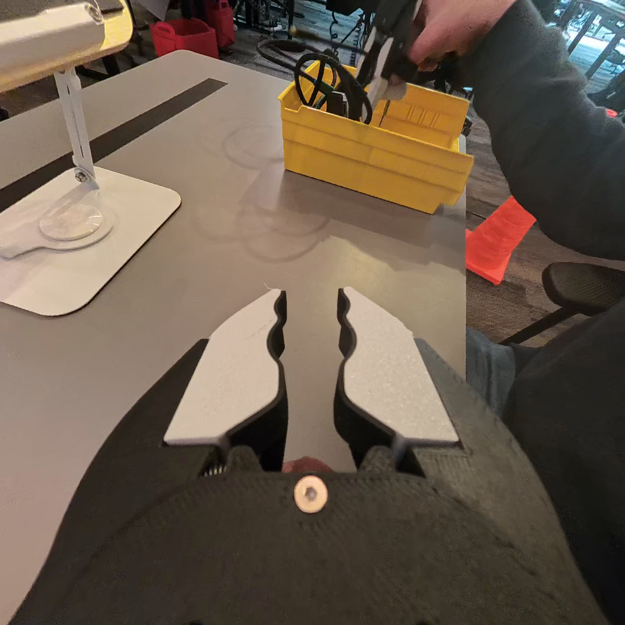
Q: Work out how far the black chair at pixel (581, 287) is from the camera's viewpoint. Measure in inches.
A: Around 11.9in.
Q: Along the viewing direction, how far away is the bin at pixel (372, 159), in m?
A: About 0.391m from the camera.
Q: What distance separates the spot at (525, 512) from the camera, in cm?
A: Estimated at 5.0cm.
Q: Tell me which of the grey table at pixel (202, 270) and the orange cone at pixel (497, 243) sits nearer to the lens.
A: The grey table sits closer.
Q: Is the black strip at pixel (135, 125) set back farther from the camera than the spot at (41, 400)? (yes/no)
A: Yes.
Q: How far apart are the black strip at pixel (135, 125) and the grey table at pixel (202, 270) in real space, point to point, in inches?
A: 14.2in or so.
